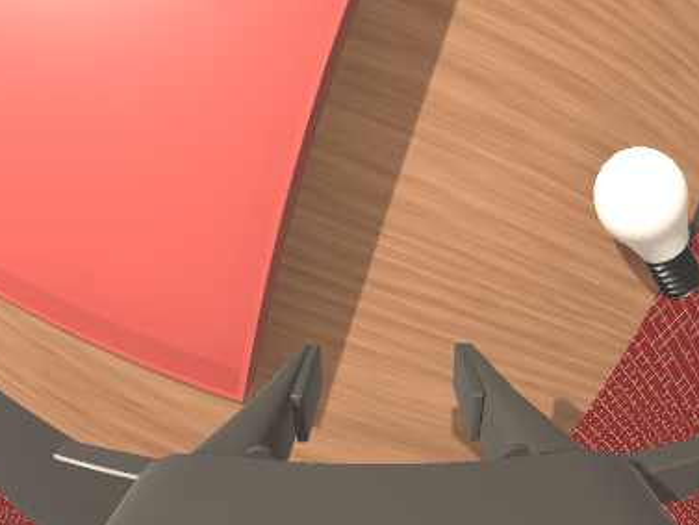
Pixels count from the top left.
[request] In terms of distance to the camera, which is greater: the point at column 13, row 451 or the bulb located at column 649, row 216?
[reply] the point at column 13, row 451
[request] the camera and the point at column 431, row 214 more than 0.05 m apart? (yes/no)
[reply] yes
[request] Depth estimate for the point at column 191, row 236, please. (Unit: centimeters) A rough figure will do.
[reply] 13 cm
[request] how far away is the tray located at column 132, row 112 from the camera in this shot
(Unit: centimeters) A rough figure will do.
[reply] 12 cm
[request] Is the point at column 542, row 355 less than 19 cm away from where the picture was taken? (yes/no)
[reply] yes
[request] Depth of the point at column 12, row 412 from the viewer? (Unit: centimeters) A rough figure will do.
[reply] 17 cm
